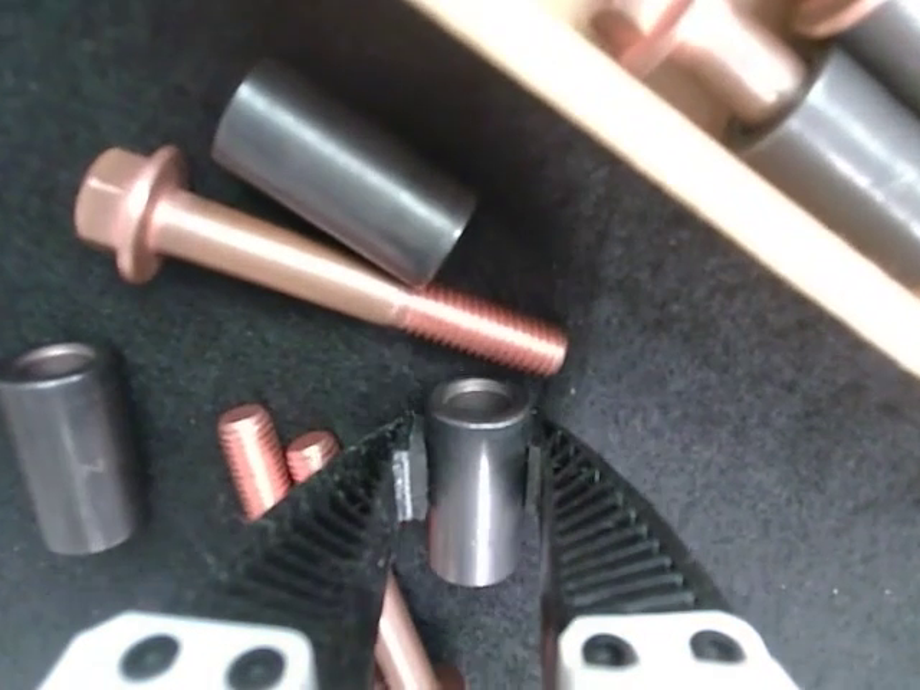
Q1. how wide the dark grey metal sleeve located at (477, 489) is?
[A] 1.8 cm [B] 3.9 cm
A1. A

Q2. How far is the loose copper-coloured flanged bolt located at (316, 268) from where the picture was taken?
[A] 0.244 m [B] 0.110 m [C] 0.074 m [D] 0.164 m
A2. B

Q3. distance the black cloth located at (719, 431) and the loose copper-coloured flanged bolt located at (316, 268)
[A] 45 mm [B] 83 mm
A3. B

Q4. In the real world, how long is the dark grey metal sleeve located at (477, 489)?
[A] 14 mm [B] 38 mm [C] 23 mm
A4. B

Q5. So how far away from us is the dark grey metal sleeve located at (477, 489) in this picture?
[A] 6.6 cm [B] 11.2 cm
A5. B

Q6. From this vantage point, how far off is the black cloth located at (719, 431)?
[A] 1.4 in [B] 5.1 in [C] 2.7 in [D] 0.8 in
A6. B

